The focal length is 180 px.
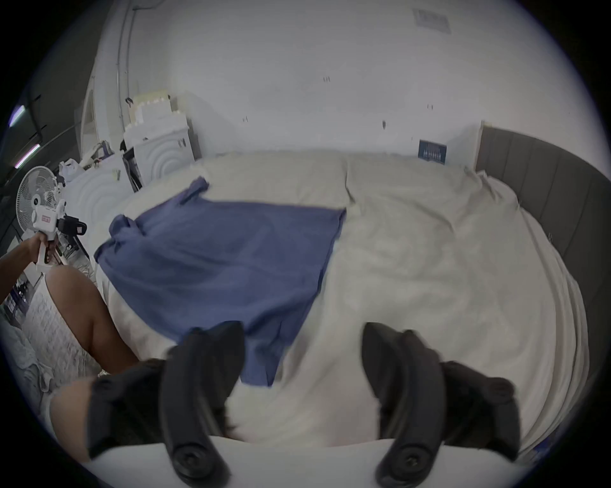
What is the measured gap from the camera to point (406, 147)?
0.864 metres

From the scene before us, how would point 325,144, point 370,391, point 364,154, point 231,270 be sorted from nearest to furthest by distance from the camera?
point 370,391 → point 231,270 → point 364,154 → point 325,144

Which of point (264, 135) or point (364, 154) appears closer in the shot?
point (364, 154)

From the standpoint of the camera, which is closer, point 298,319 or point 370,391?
point 370,391

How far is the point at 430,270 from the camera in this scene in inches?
8.74

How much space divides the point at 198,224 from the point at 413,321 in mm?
419

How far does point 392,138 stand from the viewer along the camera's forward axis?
34.19 inches

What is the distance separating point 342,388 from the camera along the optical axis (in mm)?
132

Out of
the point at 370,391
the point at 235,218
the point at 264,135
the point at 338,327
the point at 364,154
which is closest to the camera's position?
the point at 370,391

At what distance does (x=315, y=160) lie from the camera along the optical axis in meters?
0.704

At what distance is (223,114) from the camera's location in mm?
1123

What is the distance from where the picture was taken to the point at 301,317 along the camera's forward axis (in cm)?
19.4

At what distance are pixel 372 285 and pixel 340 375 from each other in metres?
0.119

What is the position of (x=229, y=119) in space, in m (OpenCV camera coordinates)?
(-0.611, -0.998, 1.145)

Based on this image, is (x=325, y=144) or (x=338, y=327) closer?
(x=338, y=327)

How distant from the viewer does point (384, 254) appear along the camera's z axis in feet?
0.849

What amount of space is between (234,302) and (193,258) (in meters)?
0.134

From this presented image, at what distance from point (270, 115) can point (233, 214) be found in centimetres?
108.1

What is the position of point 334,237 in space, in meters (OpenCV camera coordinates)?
(0.048, -0.012, 0.297)

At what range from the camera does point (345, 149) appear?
3.347 feet

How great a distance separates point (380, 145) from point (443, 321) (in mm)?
1065

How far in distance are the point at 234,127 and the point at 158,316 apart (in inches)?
58.04

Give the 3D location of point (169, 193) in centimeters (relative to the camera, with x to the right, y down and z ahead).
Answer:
(-59.2, -22.3, 62.4)
